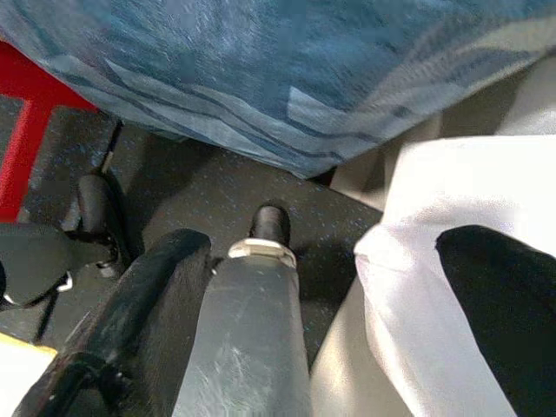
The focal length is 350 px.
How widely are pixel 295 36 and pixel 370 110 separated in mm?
82

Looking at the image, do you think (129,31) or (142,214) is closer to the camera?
(129,31)

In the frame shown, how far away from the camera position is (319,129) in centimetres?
23.8

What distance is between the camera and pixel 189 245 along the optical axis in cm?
8.5

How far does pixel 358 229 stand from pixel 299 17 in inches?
20.25

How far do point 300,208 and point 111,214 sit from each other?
0.321m

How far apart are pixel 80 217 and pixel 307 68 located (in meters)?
0.583

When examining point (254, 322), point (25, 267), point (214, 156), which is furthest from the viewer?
point (214, 156)

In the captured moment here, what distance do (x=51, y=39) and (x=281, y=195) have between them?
0.426 metres

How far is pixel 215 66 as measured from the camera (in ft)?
0.631

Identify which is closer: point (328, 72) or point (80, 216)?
point (328, 72)

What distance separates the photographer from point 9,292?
32.4cm

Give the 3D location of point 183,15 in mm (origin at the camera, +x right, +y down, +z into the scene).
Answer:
(-43, -86, 160)

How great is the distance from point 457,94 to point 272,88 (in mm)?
111

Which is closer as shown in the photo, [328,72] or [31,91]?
[328,72]

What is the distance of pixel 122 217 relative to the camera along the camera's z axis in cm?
62.0

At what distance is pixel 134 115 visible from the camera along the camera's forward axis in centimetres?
32.9

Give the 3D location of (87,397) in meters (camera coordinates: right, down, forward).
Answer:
(-0.028, 0.029, 0.052)

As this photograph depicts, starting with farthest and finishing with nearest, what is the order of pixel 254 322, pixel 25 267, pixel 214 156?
pixel 214 156
pixel 25 267
pixel 254 322

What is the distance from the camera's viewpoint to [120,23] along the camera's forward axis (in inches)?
7.09

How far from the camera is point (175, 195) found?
2.019ft

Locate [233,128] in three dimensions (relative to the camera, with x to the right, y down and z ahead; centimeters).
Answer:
(-4.0, -6.7, 31.1)

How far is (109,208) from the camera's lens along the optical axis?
0.592m
